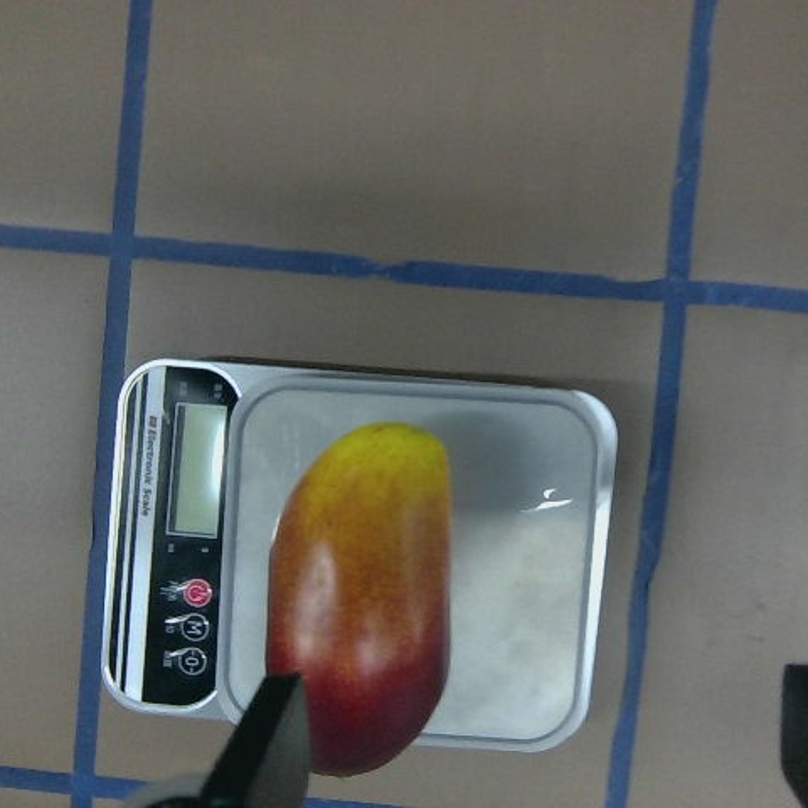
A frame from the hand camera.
What's the fingertip-to-target distance if the target is the mango near (359, 584)?
[A] 0.43 metres
[B] 0.10 metres
[C] 0.16 metres
[D] 0.27 metres
Answer: [B]
